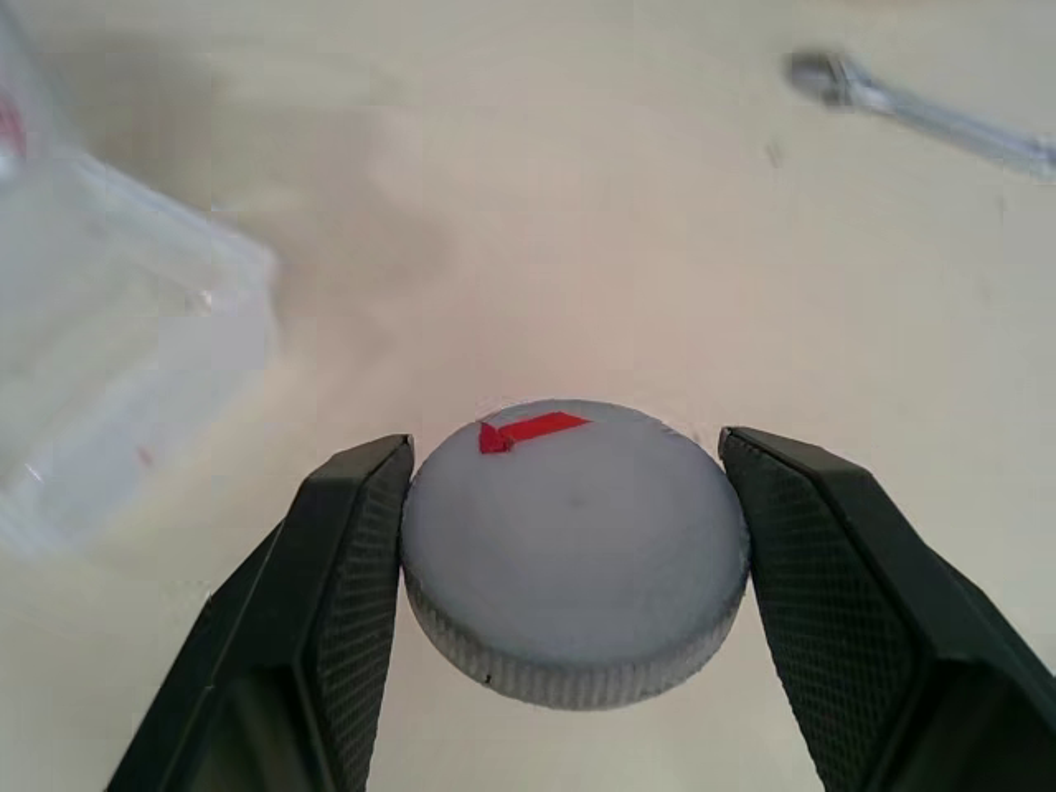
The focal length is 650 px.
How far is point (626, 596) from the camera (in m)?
0.08
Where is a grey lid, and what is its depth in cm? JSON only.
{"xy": [576, 546], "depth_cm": 8.5}
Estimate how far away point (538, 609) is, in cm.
7.8
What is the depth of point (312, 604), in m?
0.06
